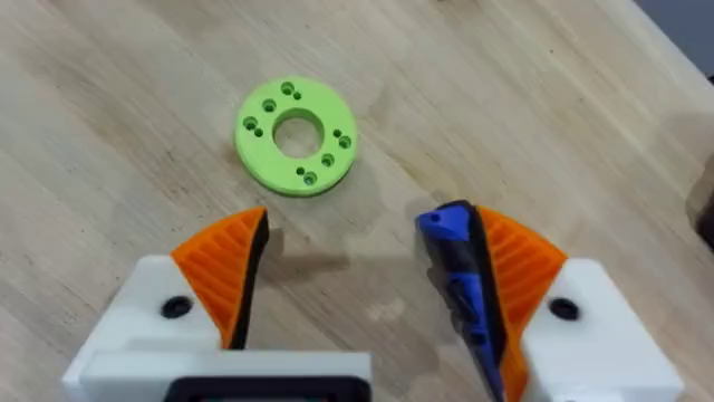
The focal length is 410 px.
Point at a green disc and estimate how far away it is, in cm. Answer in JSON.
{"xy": [293, 96], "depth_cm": 30.5}
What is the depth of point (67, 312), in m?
0.265
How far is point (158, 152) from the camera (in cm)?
29.2
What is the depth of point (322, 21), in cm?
33.7
